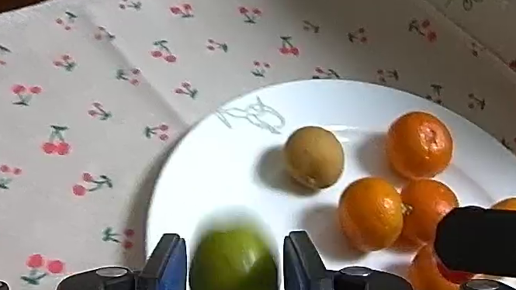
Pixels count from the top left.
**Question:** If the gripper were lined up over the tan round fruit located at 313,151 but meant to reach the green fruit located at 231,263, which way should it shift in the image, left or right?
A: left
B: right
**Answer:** A

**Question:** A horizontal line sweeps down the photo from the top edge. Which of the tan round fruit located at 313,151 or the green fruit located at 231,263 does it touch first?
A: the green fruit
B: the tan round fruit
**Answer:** B

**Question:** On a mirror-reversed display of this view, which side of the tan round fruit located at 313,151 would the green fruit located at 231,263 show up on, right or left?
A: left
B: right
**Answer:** B

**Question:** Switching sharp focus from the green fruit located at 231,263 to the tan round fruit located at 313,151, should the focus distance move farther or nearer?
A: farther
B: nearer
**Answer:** A

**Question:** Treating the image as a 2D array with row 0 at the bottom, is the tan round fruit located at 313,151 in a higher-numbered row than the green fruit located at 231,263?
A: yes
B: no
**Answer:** A

